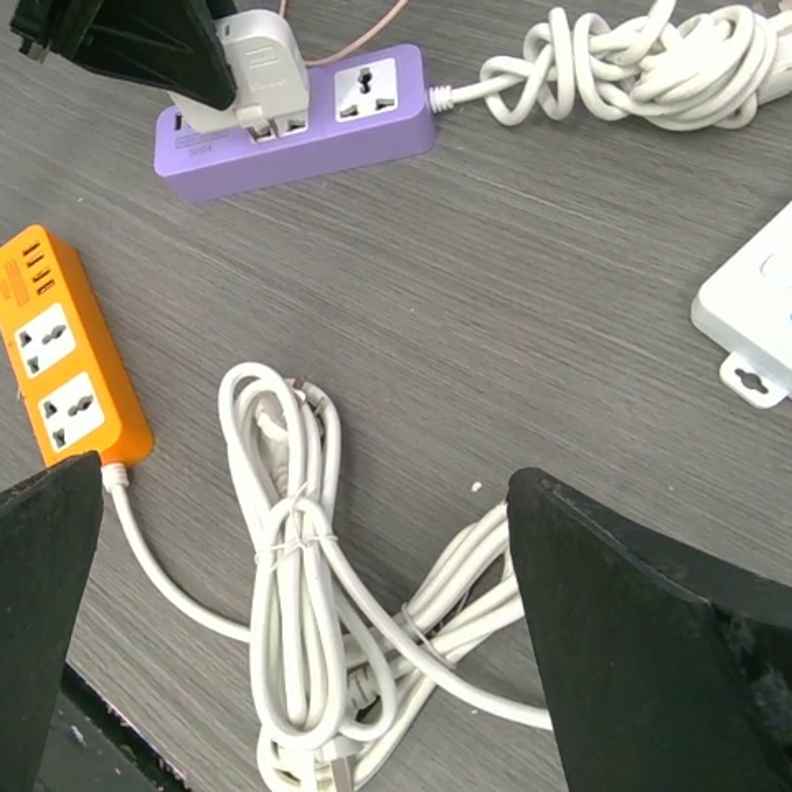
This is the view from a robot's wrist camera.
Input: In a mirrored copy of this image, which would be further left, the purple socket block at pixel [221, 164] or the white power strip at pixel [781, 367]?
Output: the white power strip
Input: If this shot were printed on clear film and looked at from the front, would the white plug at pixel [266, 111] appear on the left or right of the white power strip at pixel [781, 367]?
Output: left
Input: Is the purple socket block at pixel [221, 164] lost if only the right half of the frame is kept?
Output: yes
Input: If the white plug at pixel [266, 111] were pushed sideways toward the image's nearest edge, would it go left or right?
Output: left
